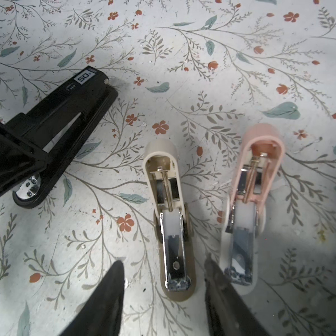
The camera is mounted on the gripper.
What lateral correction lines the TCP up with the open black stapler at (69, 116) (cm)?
8.9 cm to the left.
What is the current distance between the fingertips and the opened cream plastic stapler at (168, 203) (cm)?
Approx. 5.4 cm.
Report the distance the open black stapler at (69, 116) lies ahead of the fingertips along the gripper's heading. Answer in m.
Approx. 0.119 m.
